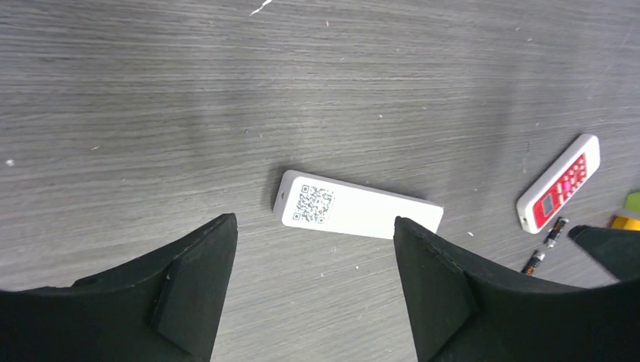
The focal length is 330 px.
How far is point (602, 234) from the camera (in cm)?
20.6
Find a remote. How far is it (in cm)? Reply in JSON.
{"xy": [565, 176], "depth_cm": 37.0}
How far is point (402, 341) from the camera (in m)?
0.349
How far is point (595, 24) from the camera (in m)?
0.344
